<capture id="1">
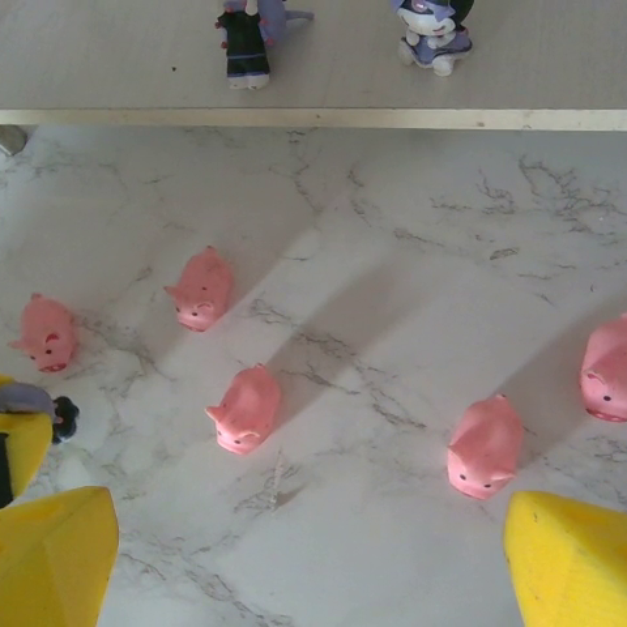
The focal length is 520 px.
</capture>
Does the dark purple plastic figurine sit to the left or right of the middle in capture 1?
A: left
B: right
B
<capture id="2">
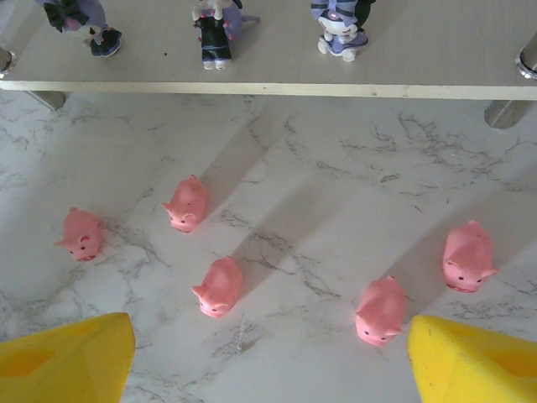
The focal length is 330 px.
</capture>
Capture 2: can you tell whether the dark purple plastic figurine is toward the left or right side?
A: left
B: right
A
